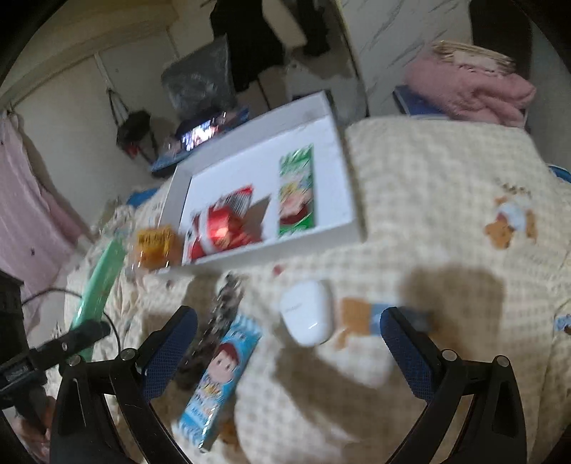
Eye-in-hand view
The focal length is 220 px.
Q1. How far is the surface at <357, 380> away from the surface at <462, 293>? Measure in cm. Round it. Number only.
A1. 9

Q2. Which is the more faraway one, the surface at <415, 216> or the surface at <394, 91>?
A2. surface at <394, 91>

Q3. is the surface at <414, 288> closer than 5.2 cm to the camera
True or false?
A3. false

